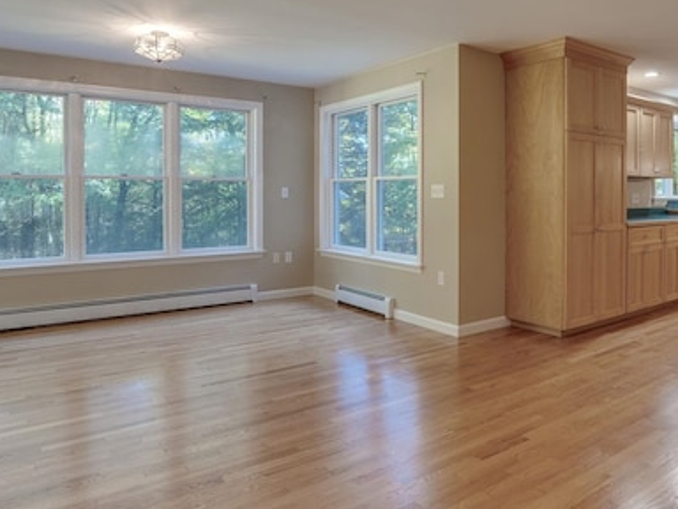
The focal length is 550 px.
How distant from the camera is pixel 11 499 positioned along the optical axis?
2460mm

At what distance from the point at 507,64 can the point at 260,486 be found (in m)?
3.86

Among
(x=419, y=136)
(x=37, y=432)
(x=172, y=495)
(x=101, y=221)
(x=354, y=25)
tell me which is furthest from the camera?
(x=101, y=221)

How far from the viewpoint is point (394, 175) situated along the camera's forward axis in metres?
5.40

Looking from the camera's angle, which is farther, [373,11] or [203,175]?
[203,175]

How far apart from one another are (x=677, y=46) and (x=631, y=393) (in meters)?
2.87

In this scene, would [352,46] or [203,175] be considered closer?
[352,46]

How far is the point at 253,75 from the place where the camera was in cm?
586

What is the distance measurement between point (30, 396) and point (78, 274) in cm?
214

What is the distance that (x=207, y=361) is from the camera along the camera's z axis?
417 cm

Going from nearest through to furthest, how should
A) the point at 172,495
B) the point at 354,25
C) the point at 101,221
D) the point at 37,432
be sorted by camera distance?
1. the point at 172,495
2. the point at 37,432
3. the point at 354,25
4. the point at 101,221

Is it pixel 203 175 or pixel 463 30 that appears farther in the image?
pixel 203 175

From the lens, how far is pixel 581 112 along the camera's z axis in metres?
4.29

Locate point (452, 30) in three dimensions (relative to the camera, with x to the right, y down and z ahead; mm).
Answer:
(864, -1699, 3955)

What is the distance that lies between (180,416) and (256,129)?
3.76m

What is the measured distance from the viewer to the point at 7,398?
11.8 ft

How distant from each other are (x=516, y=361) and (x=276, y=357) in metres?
1.74

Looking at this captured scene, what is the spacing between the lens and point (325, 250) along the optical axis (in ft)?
21.2

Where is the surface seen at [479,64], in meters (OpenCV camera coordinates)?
(1.20, -1.63, 4.46)

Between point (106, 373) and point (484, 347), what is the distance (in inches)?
104

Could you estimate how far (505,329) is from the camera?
4.73m

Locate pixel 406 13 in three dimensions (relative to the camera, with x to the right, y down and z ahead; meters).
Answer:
(0.47, -1.65, 3.60)

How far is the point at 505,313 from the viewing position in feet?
15.9
